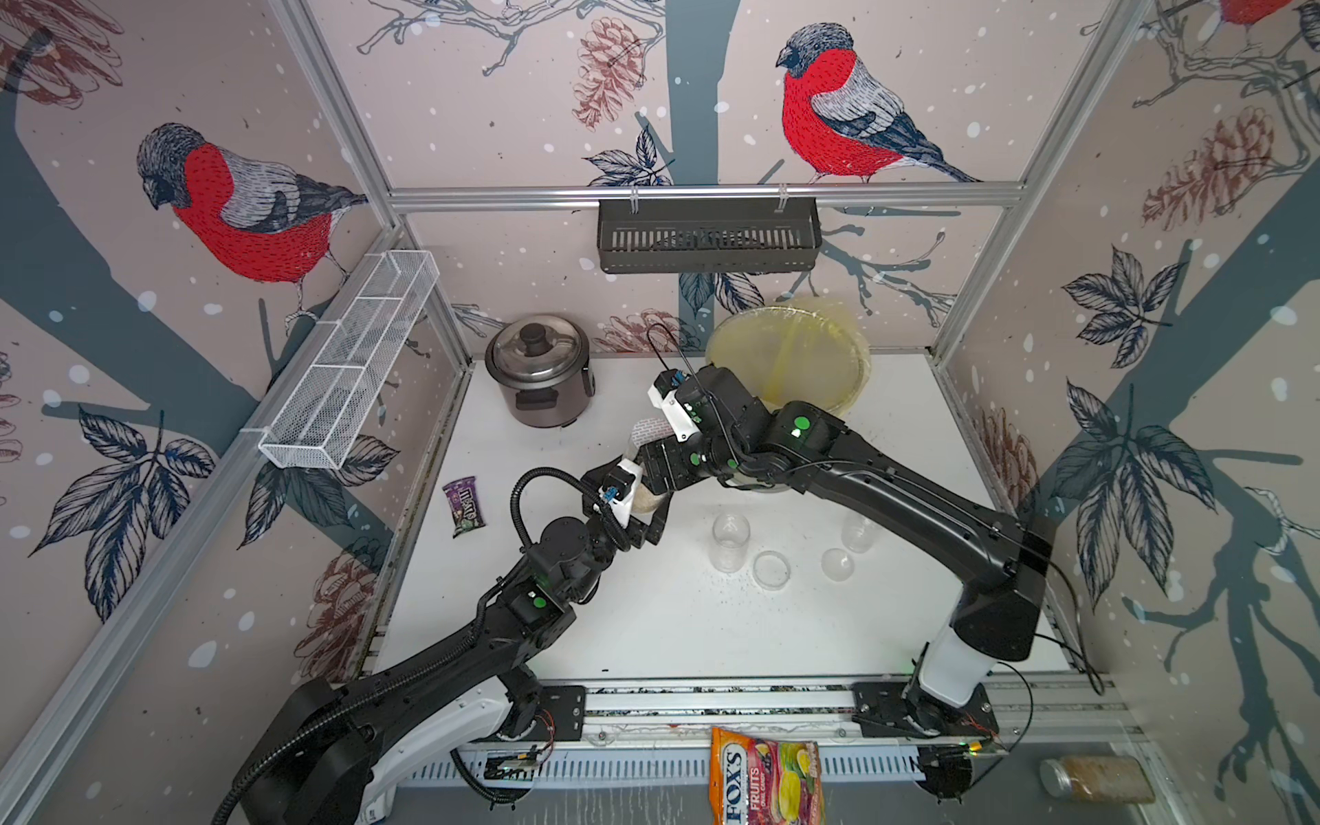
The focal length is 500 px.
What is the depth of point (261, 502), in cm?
68.8
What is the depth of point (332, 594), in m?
0.819
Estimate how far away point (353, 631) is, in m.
0.865
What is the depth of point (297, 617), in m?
0.748
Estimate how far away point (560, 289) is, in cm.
114.0
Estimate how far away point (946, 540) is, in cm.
44.4
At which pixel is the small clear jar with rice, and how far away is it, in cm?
(731, 530), 84.8 cm
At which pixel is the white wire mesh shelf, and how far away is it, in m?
(315, 427), 0.711 m
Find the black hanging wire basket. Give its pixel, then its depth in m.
(735, 235), 1.084 m
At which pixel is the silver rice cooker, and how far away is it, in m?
(539, 364), 0.994 m
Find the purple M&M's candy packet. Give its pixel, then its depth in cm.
(466, 514), 95.0 cm
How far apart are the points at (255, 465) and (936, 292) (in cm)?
128.3
